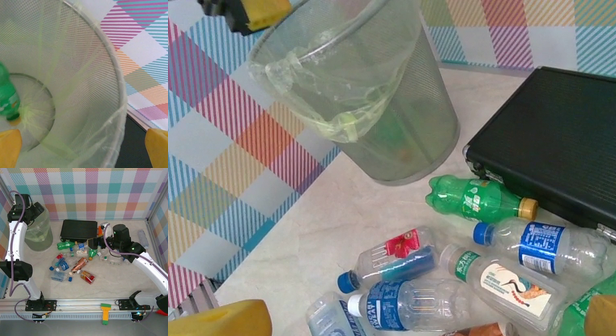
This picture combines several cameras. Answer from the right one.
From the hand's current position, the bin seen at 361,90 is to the left.
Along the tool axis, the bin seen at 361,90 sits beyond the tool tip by 35.4cm.
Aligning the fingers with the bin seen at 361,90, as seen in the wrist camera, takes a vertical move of 1.4cm up.
